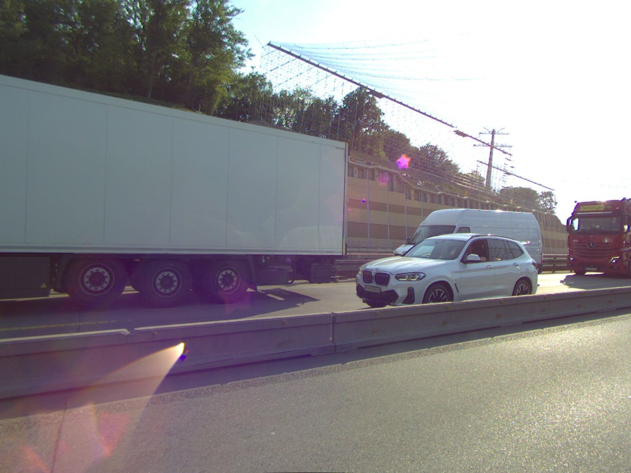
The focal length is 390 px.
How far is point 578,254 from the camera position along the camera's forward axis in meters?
20.2

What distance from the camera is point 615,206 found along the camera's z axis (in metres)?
19.2

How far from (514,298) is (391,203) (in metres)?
65.6

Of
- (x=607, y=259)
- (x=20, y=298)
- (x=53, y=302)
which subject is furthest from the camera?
(x=607, y=259)

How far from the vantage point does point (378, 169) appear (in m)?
72.0

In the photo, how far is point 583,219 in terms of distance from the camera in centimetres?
2132

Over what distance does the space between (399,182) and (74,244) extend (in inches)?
2810

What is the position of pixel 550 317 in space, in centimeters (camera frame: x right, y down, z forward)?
(480, 158, 797)

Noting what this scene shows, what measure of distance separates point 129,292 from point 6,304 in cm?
241

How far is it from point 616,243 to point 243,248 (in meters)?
19.2

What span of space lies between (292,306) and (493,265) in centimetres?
442

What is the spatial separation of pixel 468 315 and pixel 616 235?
1714 centimetres

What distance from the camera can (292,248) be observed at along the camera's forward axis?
9.53 meters

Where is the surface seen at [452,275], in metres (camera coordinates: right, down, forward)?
(2.67, 0.74, 7.62)

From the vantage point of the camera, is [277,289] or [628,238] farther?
[628,238]

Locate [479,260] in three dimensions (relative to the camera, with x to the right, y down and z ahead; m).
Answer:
(3.46, 0.49, 8.24)

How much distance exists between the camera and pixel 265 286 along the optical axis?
11071 mm

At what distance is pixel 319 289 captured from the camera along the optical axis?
10460 mm

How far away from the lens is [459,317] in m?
6.62

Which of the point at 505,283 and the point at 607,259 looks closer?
the point at 505,283

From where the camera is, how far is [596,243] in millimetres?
19248

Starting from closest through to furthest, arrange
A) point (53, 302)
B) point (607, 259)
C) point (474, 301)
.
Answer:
1. point (474, 301)
2. point (53, 302)
3. point (607, 259)

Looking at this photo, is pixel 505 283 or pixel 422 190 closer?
pixel 505 283
